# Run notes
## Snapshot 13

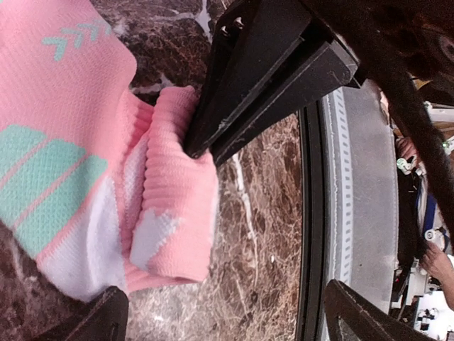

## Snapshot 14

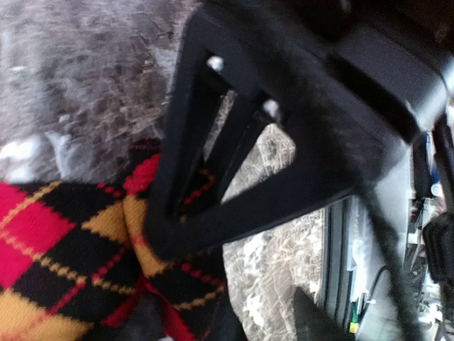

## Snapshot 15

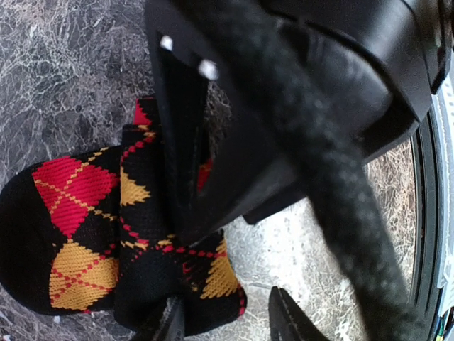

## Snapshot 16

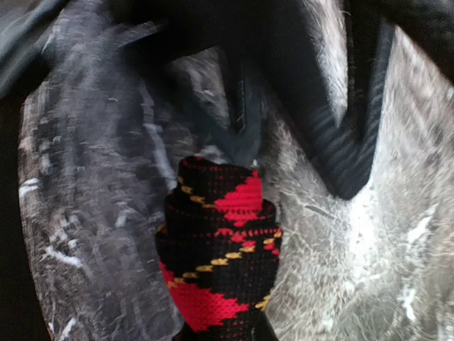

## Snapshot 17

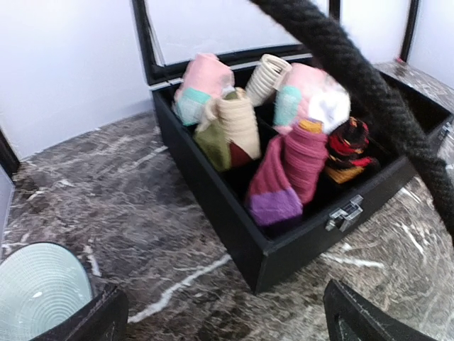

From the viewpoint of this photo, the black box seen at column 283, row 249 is 13 cm away.
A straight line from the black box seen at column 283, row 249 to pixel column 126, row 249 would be 15 cm long.
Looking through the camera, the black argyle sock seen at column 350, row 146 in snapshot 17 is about 16 cm away.
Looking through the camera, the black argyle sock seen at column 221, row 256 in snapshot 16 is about 6 cm away.
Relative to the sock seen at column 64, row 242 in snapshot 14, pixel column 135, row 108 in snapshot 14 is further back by 3 cm.
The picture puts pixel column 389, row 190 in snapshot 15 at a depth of 15 cm.
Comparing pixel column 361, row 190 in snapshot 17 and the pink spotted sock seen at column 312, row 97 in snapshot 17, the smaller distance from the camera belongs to pixel column 361, row 190 in snapshot 17.
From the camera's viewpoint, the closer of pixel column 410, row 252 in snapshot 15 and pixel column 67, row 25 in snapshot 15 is pixel column 67, row 25 in snapshot 15.
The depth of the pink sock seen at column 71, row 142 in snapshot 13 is 8 cm.
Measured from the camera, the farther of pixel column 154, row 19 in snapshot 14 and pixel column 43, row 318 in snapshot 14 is pixel column 154, row 19 in snapshot 14.
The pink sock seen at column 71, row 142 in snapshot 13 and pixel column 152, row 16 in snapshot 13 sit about 10 cm from each other.
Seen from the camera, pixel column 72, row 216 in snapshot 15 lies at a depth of 9 cm.
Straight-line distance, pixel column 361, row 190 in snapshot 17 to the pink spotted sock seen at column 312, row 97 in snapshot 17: 11 cm.
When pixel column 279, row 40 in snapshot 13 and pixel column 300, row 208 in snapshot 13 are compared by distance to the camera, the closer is pixel column 279, row 40 in snapshot 13.
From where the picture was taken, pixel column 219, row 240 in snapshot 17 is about 21 cm away.
